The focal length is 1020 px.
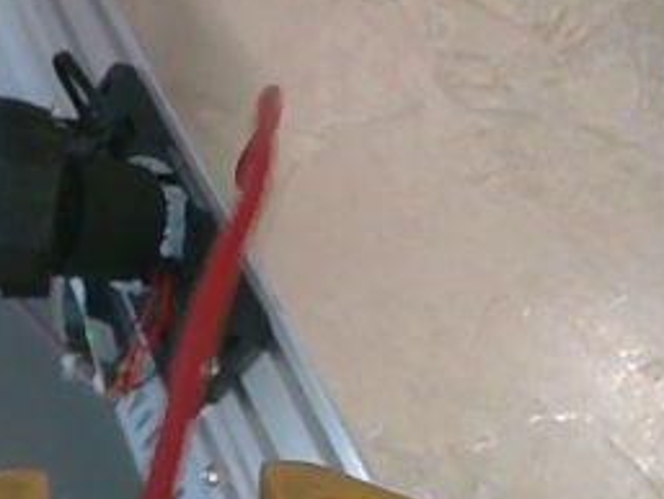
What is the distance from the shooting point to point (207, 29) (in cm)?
52.3

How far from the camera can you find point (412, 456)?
0.413 meters

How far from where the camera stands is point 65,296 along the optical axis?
568mm

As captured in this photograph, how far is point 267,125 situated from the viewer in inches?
18.91

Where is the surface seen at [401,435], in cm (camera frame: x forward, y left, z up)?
(41.8, -2.5, -7.2)

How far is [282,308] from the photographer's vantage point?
0.469m

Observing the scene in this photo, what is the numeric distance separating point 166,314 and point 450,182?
0.170 m

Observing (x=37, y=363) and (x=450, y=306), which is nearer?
(x=450, y=306)

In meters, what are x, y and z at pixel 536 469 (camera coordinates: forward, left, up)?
(0.377, -0.068, -0.074)

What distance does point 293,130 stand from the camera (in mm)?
472

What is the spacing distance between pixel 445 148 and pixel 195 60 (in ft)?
0.570

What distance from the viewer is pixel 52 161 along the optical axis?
1.443ft

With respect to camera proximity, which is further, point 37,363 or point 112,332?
point 37,363

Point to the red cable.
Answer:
[207, 308]

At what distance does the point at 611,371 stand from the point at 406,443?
9.0 centimetres

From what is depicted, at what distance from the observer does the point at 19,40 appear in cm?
66.5

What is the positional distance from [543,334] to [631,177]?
0.062 meters

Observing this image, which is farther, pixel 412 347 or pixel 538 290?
pixel 412 347
